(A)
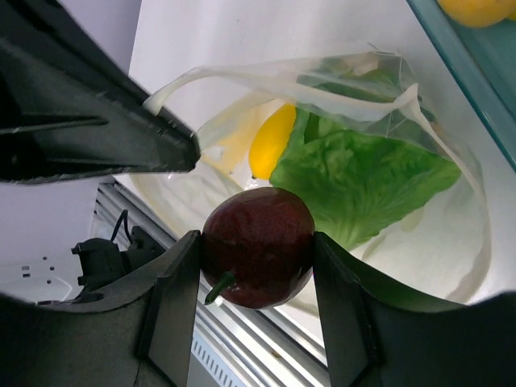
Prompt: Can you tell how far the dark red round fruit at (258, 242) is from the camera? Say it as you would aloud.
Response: Thirteen centimetres

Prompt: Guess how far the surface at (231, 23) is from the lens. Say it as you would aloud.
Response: Forty-six centimetres

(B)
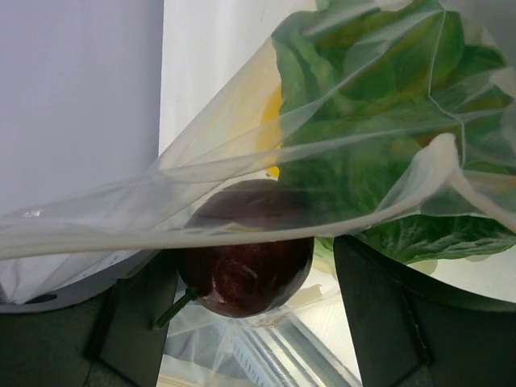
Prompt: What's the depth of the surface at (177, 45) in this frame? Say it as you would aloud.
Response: Fifty-six centimetres

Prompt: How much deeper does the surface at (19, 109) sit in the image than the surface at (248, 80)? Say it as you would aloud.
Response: Nineteen centimetres

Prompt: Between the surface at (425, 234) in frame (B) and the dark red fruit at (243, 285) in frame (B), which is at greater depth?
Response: The surface at (425, 234) in frame (B)

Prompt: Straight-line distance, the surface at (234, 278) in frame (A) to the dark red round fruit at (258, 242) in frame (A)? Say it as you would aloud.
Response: Two centimetres

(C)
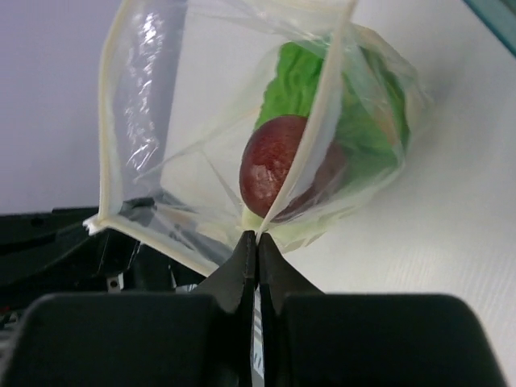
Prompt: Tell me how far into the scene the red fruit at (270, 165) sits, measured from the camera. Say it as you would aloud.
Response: Sixteen centimetres

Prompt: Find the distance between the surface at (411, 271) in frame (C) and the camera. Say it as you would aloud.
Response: Thirty-one centimetres

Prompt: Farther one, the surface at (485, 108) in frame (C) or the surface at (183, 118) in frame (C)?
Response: The surface at (183, 118) in frame (C)

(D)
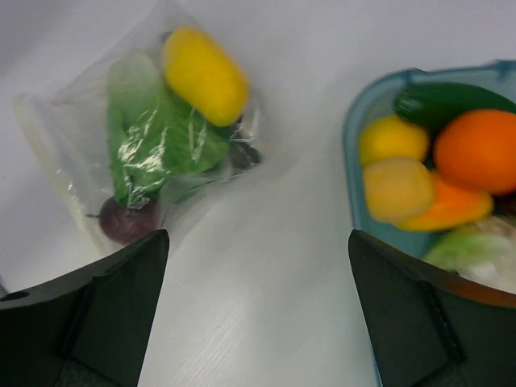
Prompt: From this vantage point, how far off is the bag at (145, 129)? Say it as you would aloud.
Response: Thirty-one centimetres

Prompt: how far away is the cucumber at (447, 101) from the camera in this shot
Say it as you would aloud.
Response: Thirty centimetres

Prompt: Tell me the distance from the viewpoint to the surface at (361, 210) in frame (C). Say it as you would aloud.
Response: Thirty-five centimetres

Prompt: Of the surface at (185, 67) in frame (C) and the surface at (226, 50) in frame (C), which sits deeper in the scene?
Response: The surface at (185, 67) in frame (C)

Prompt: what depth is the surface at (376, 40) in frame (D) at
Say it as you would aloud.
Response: Forty-one centimetres

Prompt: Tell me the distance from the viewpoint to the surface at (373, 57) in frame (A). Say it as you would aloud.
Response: Thirty-one centimetres

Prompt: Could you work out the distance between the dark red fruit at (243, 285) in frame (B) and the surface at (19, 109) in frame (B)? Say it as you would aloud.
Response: Sixty-six centimetres

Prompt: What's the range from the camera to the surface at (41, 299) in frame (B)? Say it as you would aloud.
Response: Seven centimetres

